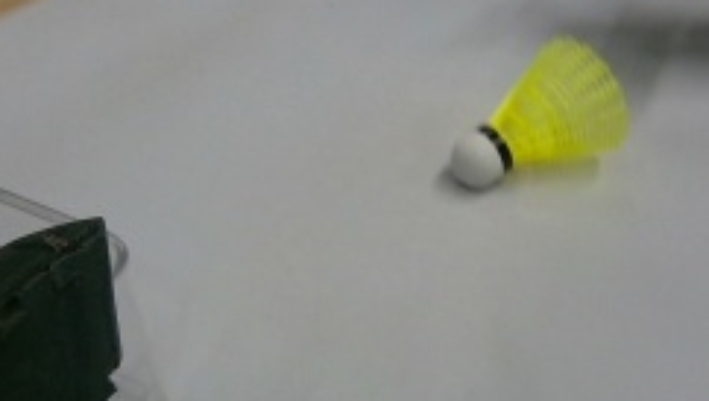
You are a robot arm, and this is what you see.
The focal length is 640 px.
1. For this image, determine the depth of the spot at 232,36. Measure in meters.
0.435 metres
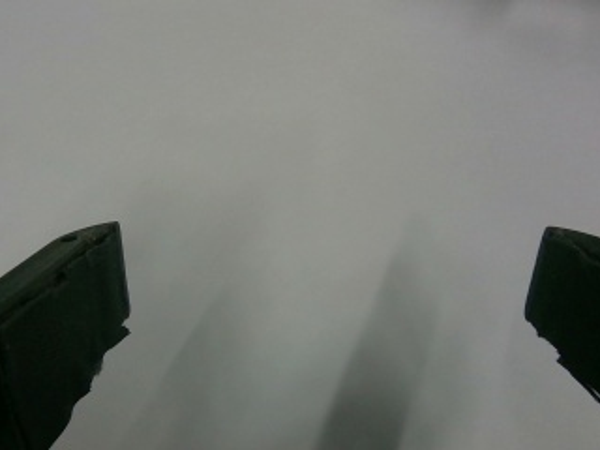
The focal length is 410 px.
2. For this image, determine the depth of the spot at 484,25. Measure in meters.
0.243 metres
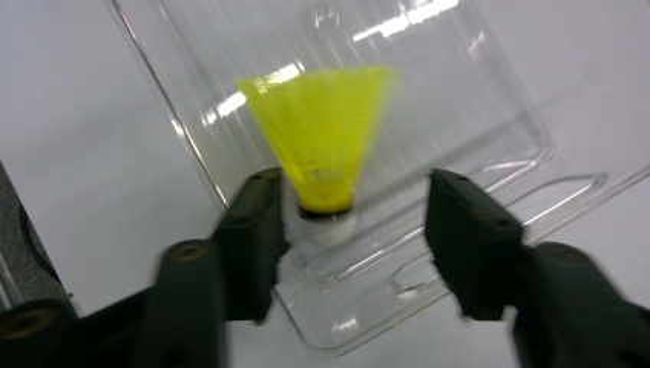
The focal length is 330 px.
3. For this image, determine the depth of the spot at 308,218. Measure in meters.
0.152 metres
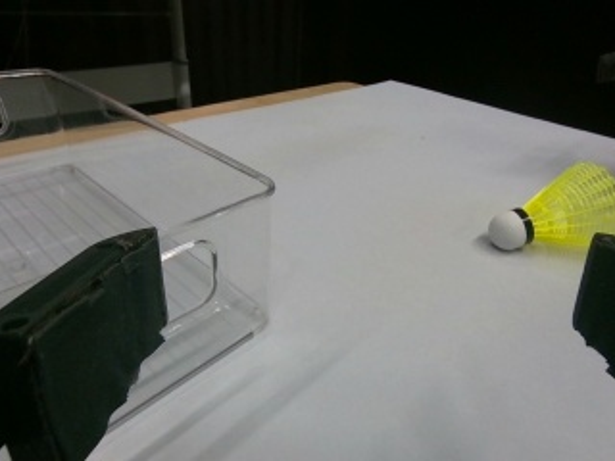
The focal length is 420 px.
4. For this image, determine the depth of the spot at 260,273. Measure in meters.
0.189 metres
